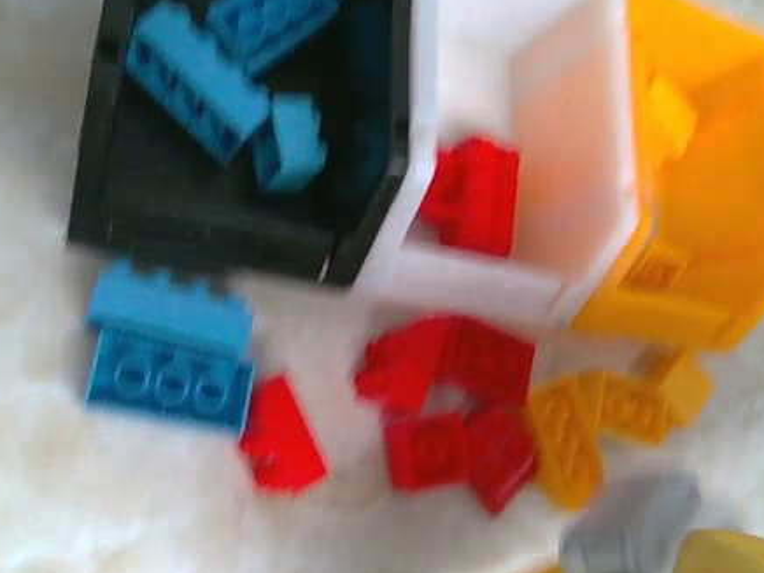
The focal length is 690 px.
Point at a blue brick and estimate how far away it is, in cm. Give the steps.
Location: (158, 379)
Edge pixels: (95, 364), (248, 399)
Span in the image = √((248 - 95)² + (399 - 364)²) = 157 px
True span ≈ 6.3 cm
Distance = focal length × true span / span in the image = 690 × 6.3 / 157 = 27.7 cm
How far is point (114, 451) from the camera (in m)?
0.282
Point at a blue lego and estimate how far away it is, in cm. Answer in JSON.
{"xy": [268, 16], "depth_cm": 32.4}
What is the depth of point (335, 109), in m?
0.327
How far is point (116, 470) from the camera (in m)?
0.280
